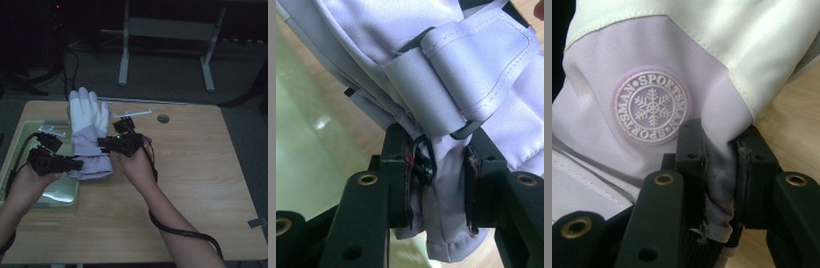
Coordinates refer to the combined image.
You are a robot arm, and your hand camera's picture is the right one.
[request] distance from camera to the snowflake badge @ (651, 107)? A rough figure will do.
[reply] 9 centimetres
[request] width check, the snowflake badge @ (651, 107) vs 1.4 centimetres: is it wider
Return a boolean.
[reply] true
